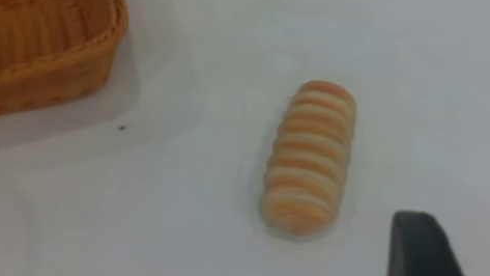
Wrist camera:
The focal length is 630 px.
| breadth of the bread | 0.065 m |
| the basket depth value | 0.499 m |
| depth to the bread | 0.505 m |
